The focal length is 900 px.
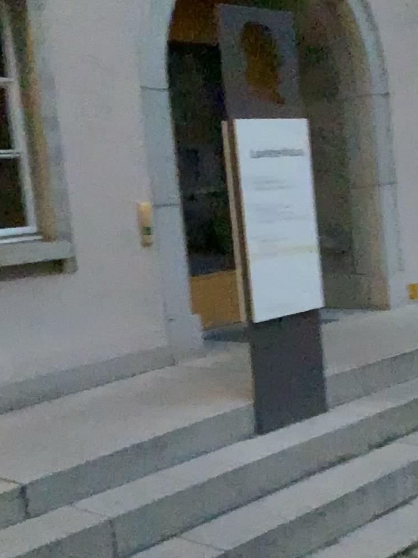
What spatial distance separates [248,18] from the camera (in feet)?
14.0

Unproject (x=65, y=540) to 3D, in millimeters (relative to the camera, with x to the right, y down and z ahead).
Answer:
(-523, 955, 3312)

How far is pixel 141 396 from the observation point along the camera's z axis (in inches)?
183

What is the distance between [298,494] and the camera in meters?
3.87

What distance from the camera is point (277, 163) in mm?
4343

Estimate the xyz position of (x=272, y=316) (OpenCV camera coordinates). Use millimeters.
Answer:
(308, 177, 4311)

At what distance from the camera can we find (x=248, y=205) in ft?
13.9

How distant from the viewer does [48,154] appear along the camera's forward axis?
4.98m

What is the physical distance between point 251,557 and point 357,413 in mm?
1153

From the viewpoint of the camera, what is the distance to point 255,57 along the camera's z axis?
4.30 metres

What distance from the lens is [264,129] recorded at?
430 cm

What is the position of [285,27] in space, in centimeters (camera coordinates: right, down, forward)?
(38, -124, 446)

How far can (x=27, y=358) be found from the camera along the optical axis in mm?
4898
